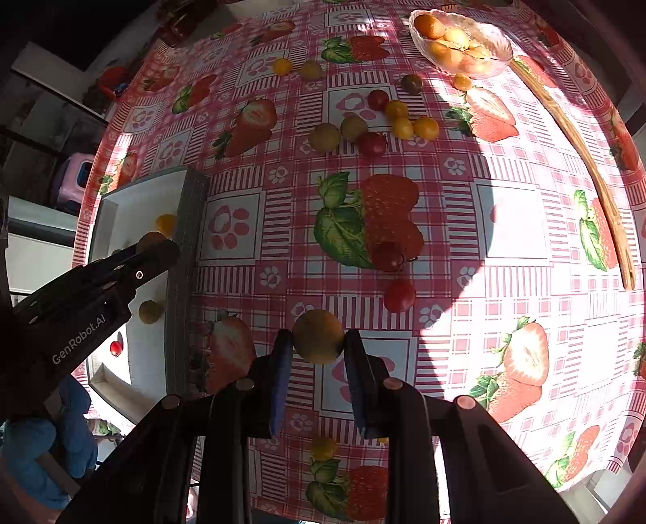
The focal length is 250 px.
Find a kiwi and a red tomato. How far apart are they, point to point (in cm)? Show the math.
Kiwi: pixel (317, 330), depth ≈ 11.1 cm
Red tomato: pixel (400, 295), depth ≈ 15.7 cm
Gap across the image ≈ 5.6 cm
Depth gap = 15.7 - 11.1 = 4.6 cm
Distance = √(gap across the image² + depth gap²) = √(5.6² + 4.6²) = 7.2 cm
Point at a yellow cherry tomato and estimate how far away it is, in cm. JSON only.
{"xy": [424, 126], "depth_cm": 16.3}
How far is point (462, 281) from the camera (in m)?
0.160
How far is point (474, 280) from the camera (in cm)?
15.7
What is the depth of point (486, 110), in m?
0.162
